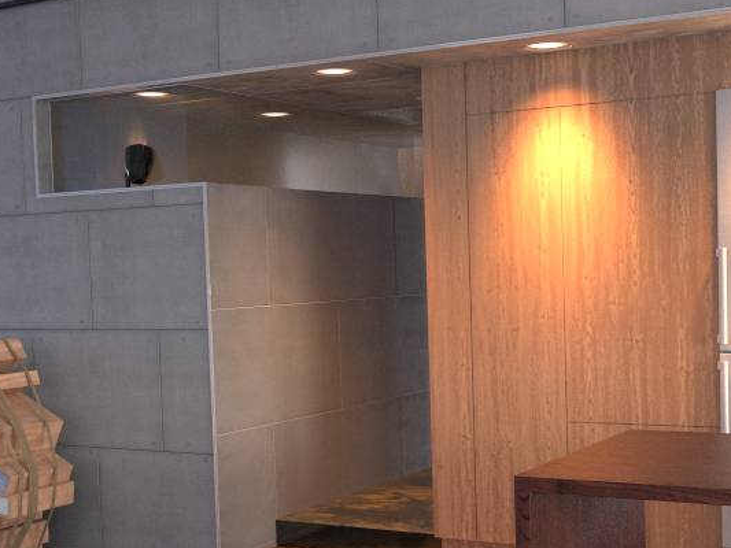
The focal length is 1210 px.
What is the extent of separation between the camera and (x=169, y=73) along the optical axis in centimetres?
685

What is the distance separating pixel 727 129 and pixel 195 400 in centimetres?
320

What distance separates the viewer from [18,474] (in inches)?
259

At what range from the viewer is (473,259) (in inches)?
253

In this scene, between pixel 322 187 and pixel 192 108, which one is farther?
pixel 322 187

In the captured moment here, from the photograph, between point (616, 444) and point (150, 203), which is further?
point (150, 203)

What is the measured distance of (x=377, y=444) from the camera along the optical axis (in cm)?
825

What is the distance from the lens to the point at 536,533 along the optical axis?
154 inches

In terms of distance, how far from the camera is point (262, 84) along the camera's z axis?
23.1 feet

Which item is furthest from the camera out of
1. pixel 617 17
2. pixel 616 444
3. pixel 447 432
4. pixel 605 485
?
pixel 447 432

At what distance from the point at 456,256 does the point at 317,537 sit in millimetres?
1896

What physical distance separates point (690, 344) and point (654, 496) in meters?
2.32

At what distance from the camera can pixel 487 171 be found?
20.9 feet

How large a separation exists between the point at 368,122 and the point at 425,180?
2.14m

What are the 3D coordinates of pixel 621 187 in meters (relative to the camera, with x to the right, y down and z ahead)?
(1.27, -0.43, 6.00)

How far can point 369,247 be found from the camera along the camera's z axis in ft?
27.0

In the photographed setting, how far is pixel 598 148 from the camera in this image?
6.06m

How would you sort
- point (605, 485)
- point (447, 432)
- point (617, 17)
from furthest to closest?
point (447, 432)
point (617, 17)
point (605, 485)

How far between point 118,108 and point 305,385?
1.99 m

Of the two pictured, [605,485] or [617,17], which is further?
[617,17]

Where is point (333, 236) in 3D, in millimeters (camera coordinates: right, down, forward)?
(-201, -240, 7846)

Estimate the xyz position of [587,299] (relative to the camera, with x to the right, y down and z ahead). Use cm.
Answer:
(112, 13, 610)

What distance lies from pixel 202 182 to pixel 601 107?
2.21 m
